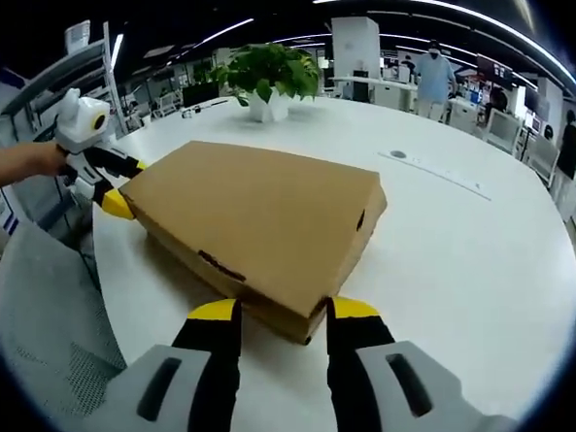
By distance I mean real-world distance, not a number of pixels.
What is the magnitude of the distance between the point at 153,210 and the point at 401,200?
334mm

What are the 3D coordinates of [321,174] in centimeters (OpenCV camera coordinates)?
(3.0, -3.6, 17.3)

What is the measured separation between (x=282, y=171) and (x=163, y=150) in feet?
1.981

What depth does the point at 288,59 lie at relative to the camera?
19.70 inches

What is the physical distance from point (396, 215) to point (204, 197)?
252mm

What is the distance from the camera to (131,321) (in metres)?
0.163

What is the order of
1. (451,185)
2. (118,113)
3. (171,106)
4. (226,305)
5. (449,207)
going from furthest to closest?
(171,106) → (118,113) → (451,185) → (449,207) → (226,305)

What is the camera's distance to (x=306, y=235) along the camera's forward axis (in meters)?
0.126

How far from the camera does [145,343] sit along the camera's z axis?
14.6cm

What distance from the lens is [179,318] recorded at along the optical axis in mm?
174

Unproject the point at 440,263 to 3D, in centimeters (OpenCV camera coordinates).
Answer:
(18.8, 6.0, 19.6)

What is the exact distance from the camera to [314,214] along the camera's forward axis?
0.456 ft

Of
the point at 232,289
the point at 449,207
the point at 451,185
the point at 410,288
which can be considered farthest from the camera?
the point at 451,185

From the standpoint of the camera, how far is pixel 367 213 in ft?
0.482

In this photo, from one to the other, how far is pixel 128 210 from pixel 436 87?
282.3 centimetres

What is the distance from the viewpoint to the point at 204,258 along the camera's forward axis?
4.73 inches

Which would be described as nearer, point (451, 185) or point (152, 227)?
point (152, 227)

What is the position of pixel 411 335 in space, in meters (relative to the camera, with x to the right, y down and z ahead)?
(0.118, 0.114, 0.144)

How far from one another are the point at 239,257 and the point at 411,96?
3.626 meters

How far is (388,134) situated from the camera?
0.521 metres

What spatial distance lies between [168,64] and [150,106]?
60.28 inches

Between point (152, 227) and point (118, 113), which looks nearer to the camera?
point (152, 227)

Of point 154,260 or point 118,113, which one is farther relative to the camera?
point 118,113
